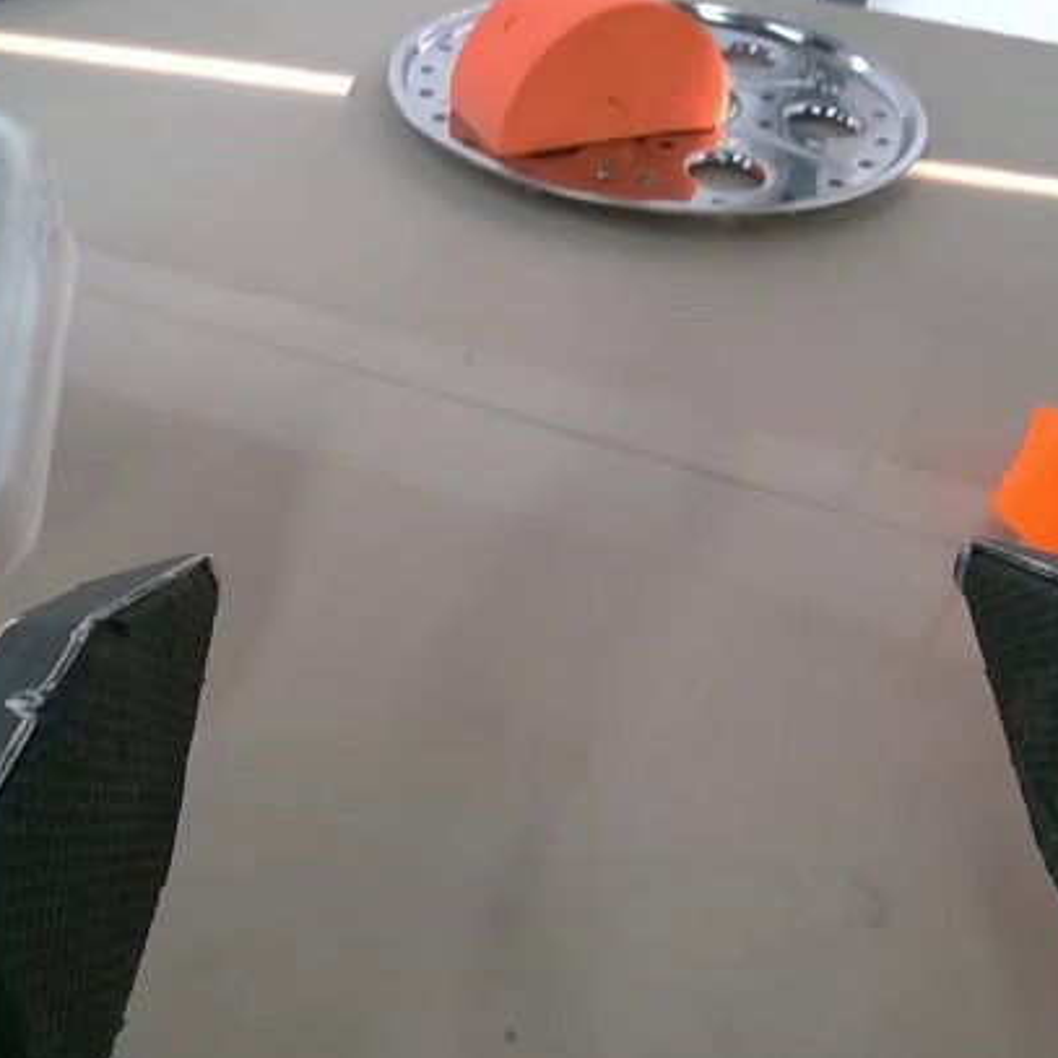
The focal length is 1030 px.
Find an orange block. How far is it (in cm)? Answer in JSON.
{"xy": [583, 55], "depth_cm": 33.6}
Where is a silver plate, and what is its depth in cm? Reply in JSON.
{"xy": [820, 131], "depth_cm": 39.4}
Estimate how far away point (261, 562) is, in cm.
21.3
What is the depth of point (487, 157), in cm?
34.7
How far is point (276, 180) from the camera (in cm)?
34.7
